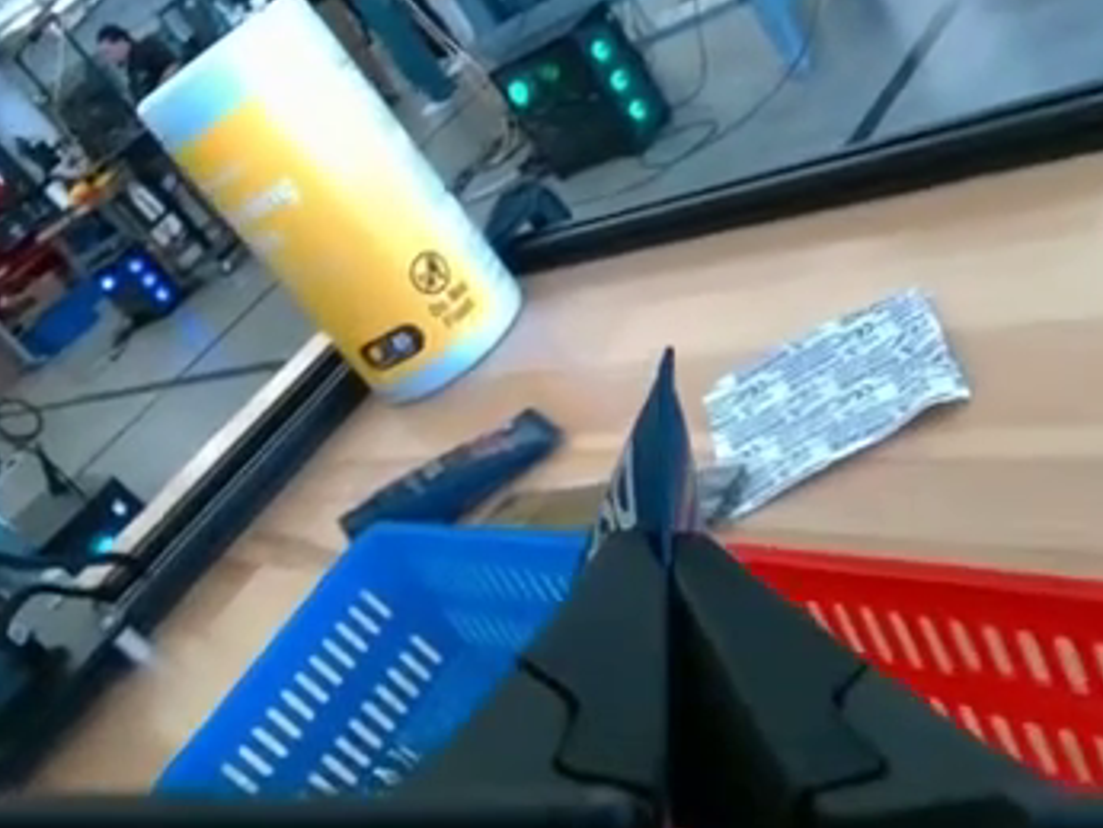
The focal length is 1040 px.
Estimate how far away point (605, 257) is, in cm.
59.9
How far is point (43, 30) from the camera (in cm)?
443.0
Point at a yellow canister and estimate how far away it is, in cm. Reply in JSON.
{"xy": [270, 119], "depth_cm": 51.6}
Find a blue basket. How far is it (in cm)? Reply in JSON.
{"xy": [385, 663], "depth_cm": 35.2}
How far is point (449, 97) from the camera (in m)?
4.275
